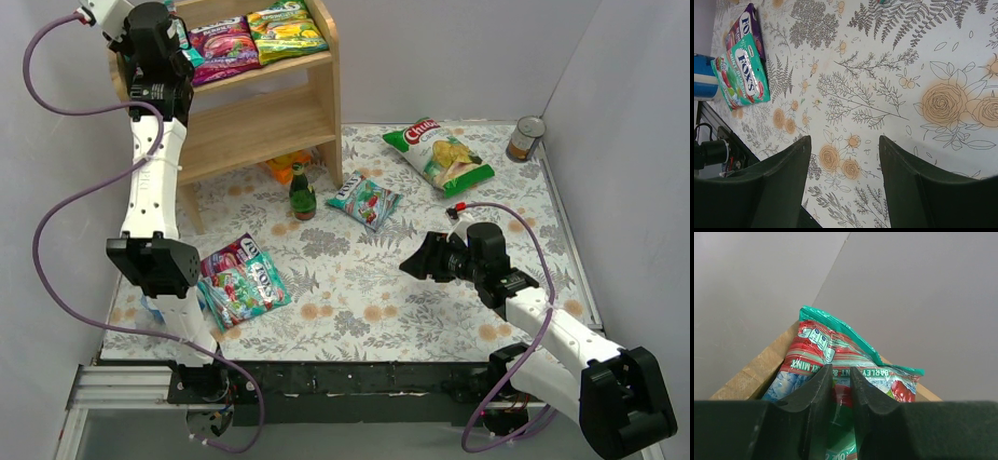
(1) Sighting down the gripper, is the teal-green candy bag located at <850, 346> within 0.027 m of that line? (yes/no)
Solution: yes
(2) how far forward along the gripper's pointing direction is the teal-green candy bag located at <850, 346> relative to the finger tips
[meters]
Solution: 0.017 m
